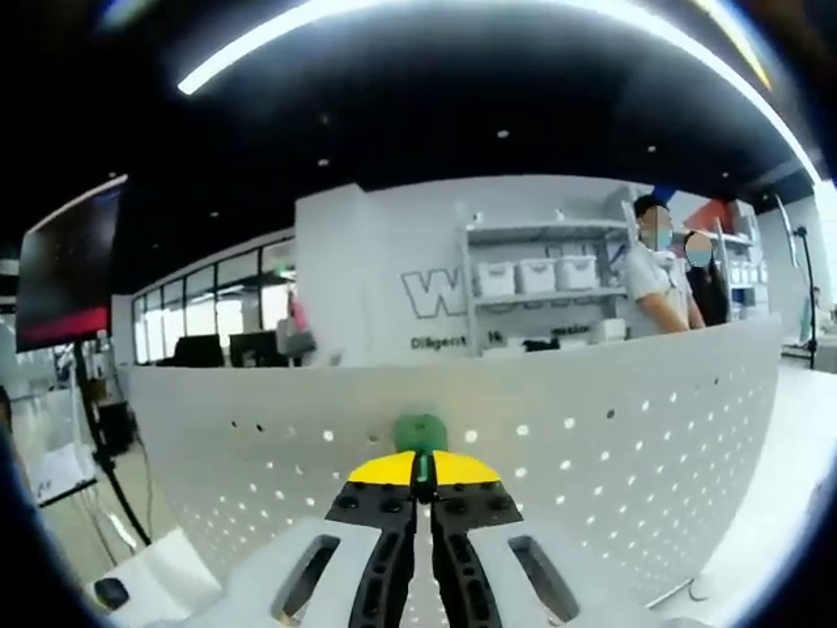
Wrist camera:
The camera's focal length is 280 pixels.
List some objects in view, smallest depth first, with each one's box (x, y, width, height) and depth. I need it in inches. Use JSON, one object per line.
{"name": "white storage bin", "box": [556, 255, 44, 35], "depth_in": 72.4}
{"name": "white storage bin", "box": [518, 258, 38, 36], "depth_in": 76.5}
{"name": "white storage bin", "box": [477, 262, 38, 35], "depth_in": 77.8}
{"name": "black computer monitor", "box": [167, 335, 58, 33], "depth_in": 81.8}
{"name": "metal shelving rack", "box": [459, 198, 177, 159], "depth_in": 82.8}
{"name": "black computer monitor", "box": [230, 331, 58, 37], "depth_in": 117.8}

